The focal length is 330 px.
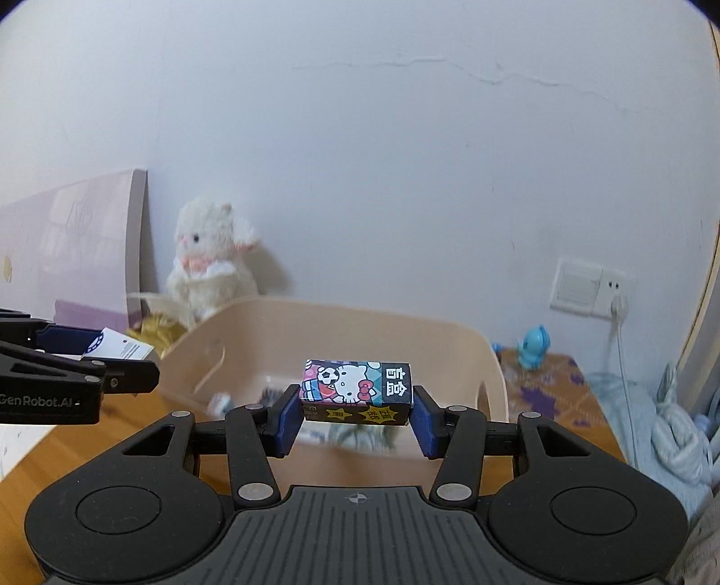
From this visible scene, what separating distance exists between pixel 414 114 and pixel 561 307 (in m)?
0.396

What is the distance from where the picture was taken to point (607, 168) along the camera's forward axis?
0.392 metres

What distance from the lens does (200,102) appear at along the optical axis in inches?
18.42

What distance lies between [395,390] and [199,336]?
26.4cm

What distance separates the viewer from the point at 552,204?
443 mm

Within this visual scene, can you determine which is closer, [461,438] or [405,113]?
[461,438]

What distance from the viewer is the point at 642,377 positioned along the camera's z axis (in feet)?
1.697

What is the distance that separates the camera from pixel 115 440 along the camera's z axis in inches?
11.79

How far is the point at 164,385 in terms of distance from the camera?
0.839 feet

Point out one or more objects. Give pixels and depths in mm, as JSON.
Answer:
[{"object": "wall socket", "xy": [587, 288], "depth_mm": 477}, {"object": "small cartoon-cat box", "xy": [358, 389], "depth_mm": 130}, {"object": "white box", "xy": [119, 349], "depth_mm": 168}, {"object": "blue toy", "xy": [533, 344], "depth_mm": 476}]

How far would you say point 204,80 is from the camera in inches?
17.65

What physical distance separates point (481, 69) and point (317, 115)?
26.5 centimetres

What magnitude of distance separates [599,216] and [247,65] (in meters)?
0.639

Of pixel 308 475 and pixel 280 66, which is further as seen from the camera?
pixel 280 66

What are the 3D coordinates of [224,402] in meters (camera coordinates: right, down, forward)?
(-0.140, 0.089, 0.322)

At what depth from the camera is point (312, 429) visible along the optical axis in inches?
14.00

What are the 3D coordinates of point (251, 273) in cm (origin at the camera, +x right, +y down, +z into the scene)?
(-18.4, -7.3, 55.3)

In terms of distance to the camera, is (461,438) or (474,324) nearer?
(461,438)
